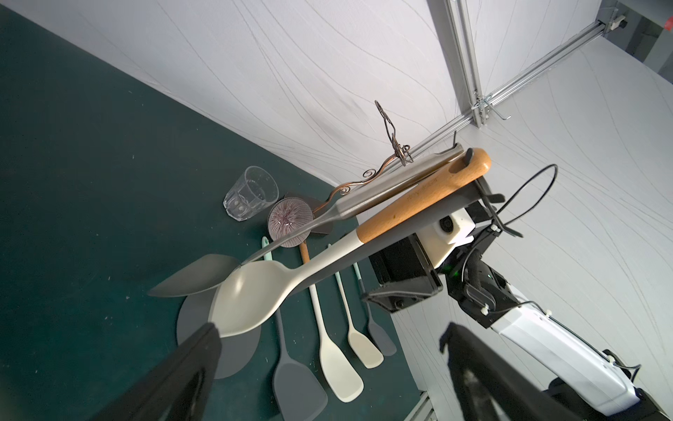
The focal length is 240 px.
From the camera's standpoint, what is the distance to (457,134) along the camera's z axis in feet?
2.901

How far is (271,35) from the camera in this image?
48.5 cm

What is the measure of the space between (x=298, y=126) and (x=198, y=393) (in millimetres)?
676

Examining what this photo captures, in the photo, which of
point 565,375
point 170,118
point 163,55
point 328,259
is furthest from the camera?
point 170,118

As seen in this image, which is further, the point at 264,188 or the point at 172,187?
the point at 264,188

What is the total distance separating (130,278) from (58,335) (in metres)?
0.078

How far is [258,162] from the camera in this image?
2.115 feet

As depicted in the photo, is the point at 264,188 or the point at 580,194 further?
the point at 580,194

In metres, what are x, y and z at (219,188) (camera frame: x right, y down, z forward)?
(-0.239, -0.029, 0.496)

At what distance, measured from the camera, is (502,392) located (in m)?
0.066

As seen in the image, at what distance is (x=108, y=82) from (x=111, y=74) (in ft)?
0.074

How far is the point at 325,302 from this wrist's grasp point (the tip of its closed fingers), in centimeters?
52.4

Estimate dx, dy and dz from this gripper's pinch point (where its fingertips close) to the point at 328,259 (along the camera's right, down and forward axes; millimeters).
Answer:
(-5, 1, 133)

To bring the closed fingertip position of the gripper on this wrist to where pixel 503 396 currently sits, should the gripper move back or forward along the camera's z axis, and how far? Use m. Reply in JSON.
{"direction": "back", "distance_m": 0.029}

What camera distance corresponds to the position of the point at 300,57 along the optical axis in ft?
1.768

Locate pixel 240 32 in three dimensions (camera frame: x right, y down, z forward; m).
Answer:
(-0.181, -0.312, 0.461)

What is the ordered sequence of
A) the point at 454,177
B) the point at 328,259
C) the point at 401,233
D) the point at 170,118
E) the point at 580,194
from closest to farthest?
the point at 454,177 → the point at 401,233 → the point at 328,259 → the point at 170,118 → the point at 580,194

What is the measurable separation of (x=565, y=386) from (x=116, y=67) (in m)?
0.899

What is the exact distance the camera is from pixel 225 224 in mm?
465

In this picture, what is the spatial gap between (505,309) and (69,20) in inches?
29.40

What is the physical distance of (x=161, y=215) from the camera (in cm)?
37.8

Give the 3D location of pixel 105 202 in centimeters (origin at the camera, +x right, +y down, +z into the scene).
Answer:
(-31.5, 0.0, 32.5)

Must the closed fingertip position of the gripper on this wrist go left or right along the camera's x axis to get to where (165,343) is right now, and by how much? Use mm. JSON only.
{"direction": "left", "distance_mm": 217}

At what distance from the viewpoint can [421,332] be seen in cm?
81.4

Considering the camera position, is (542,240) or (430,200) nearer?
(430,200)

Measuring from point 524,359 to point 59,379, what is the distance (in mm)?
929

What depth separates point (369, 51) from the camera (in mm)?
567
